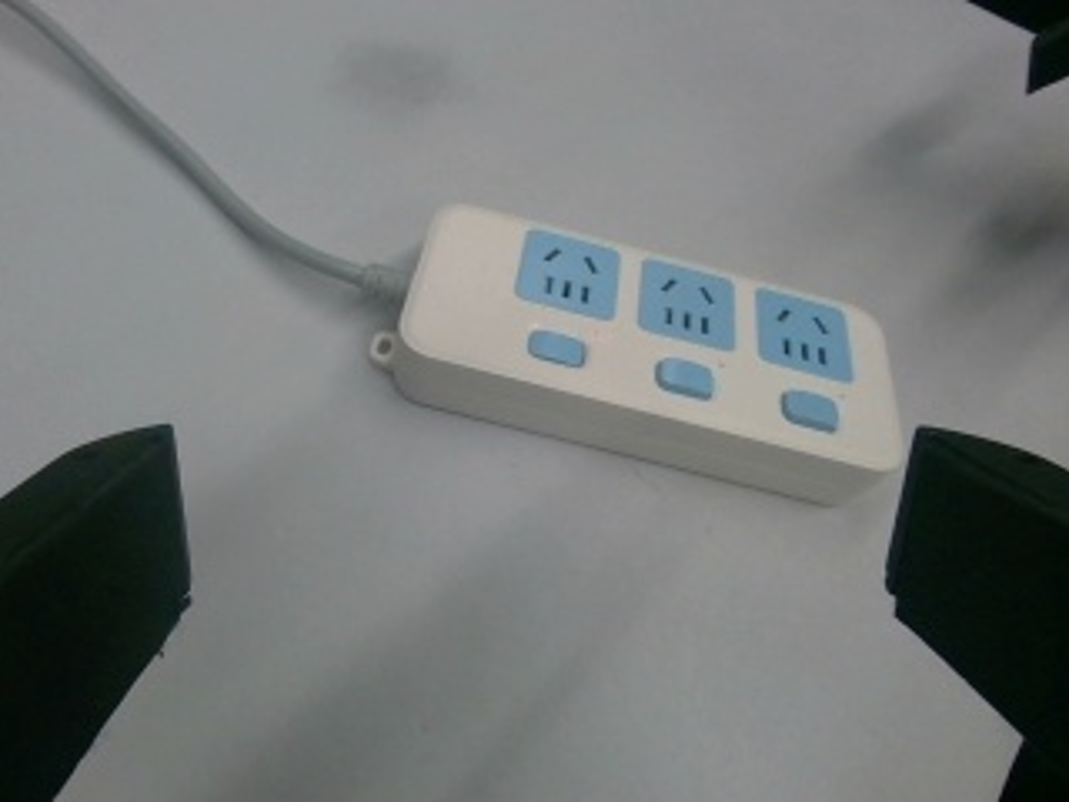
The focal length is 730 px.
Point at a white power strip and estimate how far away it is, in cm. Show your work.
Pixel: (586, 342)
Edge pixels: (409, 295), (898, 418)
Size in pixels = sqrt((898 - 409)^2 + (418 - 295)^2) = 504 px
True size ≈ 16.5 cm
Distance = focal length * true size / size in pixels = 730 * 16.5 / 504 = 23.9 cm
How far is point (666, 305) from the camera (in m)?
0.247
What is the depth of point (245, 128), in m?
0.310
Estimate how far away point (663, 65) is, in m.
0.386
